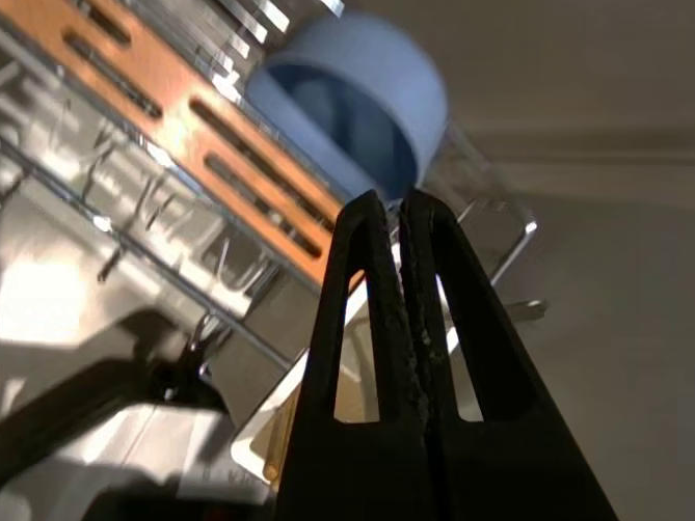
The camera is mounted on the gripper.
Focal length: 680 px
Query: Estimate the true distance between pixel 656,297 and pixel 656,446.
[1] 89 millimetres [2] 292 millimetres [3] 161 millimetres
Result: 1
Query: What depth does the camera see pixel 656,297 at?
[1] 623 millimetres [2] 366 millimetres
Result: 2
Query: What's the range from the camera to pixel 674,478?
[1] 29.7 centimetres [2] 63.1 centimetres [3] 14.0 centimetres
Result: 1
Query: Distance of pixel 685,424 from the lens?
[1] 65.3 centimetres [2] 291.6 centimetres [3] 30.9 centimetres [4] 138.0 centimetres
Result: 3
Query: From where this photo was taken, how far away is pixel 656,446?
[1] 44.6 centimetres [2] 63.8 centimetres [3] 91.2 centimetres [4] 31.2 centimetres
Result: 4
